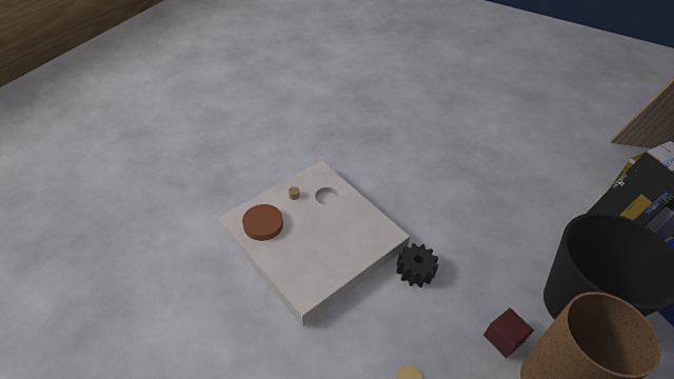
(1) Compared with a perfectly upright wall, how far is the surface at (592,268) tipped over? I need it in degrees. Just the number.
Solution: 10
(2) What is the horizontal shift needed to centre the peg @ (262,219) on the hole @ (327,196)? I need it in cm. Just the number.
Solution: 7.0
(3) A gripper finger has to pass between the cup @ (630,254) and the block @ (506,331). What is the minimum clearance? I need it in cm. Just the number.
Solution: 3.3
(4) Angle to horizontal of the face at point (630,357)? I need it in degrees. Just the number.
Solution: 89
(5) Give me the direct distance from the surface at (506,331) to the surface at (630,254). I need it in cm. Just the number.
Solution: 12.7
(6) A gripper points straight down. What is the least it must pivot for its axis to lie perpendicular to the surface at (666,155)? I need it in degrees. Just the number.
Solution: 0
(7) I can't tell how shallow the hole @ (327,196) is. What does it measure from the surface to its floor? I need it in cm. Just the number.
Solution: 0.7
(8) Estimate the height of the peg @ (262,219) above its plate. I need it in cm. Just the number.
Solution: 0.8
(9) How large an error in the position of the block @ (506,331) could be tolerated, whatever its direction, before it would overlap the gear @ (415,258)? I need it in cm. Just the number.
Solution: 6.1
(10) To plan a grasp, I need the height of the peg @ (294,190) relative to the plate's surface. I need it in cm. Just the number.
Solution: 0.8
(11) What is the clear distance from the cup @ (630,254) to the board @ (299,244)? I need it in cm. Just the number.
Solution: 12.1
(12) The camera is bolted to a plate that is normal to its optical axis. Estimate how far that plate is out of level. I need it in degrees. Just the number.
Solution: 43
